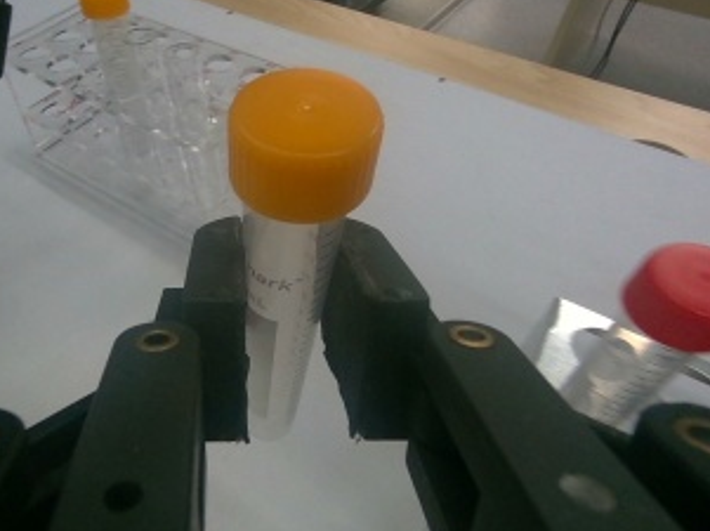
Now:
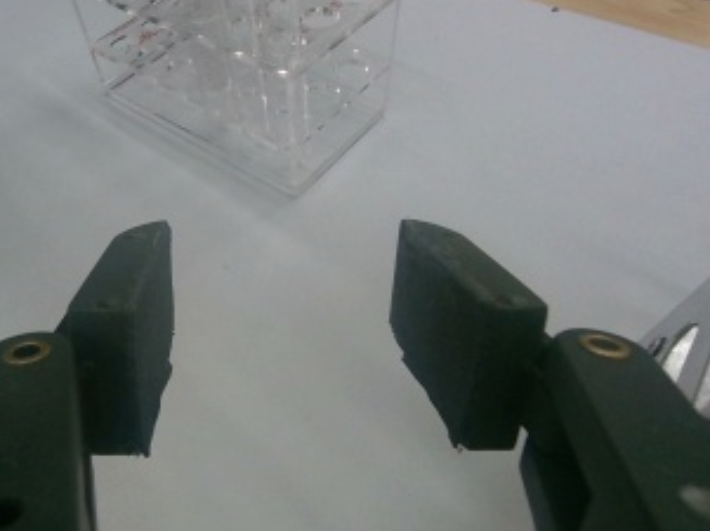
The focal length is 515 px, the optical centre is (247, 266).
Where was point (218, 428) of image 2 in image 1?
hidden
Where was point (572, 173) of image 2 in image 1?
[454, 225]
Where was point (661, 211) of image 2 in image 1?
[525, 257]
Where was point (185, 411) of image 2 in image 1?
hidden
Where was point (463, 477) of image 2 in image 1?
[360, 502]
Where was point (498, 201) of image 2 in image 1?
hidden
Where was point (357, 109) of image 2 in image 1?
hidden
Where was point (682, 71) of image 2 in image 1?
[542, 136]
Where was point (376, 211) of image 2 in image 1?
hidden
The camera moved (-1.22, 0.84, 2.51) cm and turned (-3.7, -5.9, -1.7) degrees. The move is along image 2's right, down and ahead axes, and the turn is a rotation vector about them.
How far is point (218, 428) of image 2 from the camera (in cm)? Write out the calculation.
Same point in image 1: hidden, so can't triangulate
Estimated depth ≈ 19.3 cm
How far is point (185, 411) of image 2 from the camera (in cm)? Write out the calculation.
Same point in image 1: hidden, so can't triangulate
Estimated depth ≈ 19.8 cm
